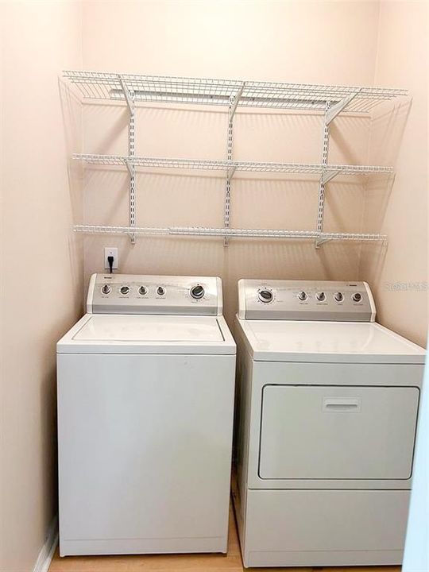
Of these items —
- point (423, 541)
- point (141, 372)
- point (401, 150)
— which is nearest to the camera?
point (423, 541)

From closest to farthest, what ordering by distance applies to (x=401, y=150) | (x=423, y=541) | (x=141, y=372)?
(x=423, y=541) → (x=141, y=372) → (x=401, y=150)

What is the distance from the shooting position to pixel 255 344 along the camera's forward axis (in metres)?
1.50

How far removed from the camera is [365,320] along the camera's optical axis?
1961 millimetres

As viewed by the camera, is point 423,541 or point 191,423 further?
point 191,423

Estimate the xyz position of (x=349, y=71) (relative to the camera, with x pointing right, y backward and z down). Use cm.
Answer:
(71, -208, -112)

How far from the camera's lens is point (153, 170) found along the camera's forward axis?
206 centimetres

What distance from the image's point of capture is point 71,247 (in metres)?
1.84

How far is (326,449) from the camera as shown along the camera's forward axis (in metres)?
1.47

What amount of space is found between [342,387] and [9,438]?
111 centimetres

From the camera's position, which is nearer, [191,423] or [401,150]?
[191,423]

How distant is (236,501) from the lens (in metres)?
1.85

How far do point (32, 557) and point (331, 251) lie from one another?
1890 mm

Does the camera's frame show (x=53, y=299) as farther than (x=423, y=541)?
Yes

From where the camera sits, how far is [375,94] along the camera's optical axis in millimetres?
1774

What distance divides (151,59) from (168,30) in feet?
0.53

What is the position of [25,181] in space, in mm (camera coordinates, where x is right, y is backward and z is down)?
(-603, -1265, -333)

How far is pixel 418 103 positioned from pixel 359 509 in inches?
65.5

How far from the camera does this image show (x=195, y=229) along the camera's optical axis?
1.99 metres

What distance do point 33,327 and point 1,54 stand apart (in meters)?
0.83

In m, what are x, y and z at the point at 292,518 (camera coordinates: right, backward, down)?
(0.30, -1.50, 0.88)

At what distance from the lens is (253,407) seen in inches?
56.8

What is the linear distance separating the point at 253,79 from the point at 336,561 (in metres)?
2.21
